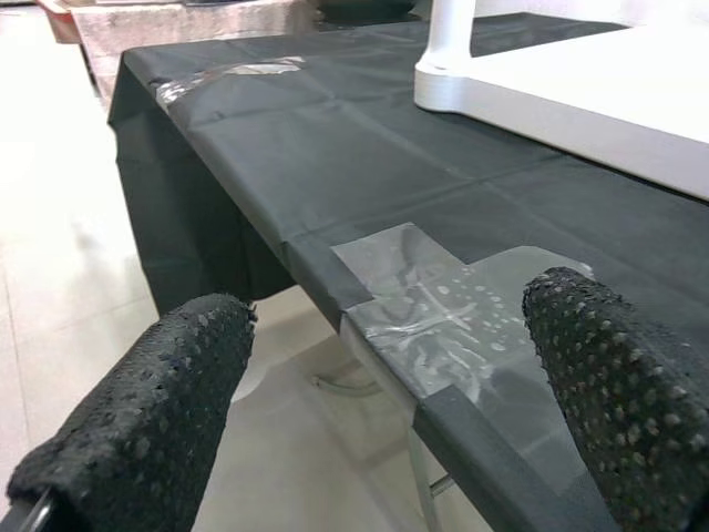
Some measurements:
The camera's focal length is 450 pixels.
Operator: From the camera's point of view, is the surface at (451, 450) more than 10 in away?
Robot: no
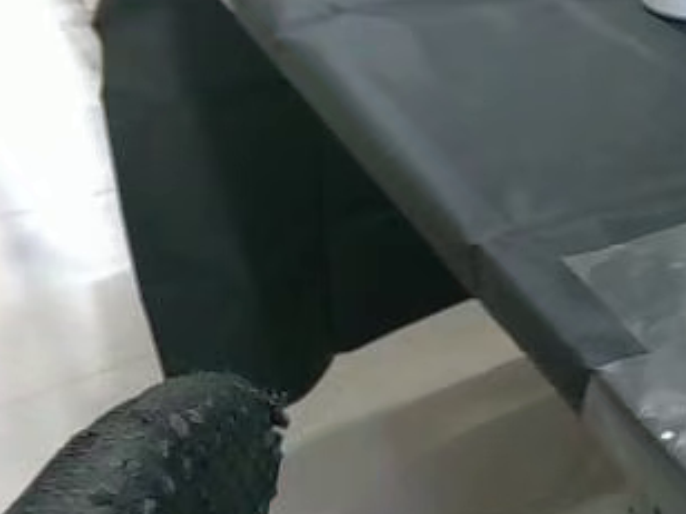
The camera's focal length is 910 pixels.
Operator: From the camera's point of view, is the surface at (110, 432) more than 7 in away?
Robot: no
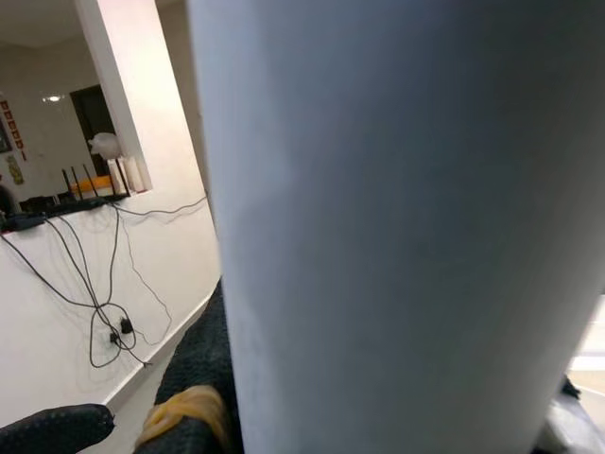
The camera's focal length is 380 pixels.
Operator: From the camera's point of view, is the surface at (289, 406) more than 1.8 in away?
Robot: yes
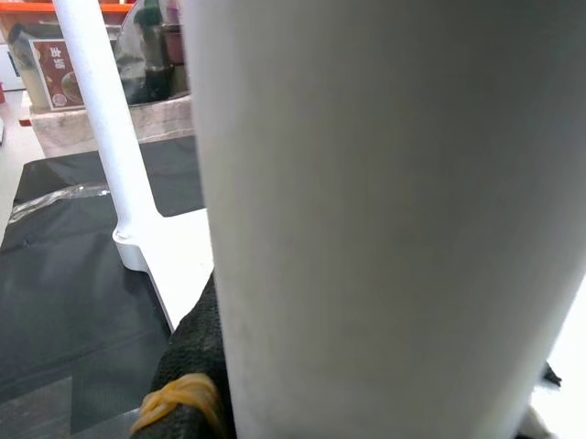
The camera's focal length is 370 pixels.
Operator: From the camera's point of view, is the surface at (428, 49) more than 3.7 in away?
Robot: no
